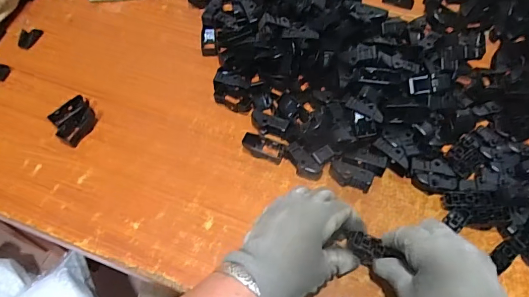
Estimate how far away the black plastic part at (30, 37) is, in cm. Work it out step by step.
Edges: (19, 35), (42, 35)
True span ≈ 3.4 cm
Span in the image = 42 - 19 = 23 px
Focal length ≈ 380 px
Distance = focal length × true span / span in the image = 380 × 3.4 / 23 = 56.2 cm
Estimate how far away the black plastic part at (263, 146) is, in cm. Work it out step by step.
Edges: (242, 139), (284, 156)
True span ≈ 5.4 cm
Span in the image = √((284 - 242)² + (156 - 139)²) = 45 px
Distance = focal length × true span / span in the image = 380 × 5.4 / 45 = 45.6 cm
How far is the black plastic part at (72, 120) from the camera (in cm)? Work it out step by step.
Edges: (56, 136), (93, 108)
True span ≈ 5.7 cm
Span in the image = √((93 - 56)² + (136 - 108)²) = 46 px
Distance = focal length × true span / span in the image = 380 × 5.7 / 46 = 47.1 cm
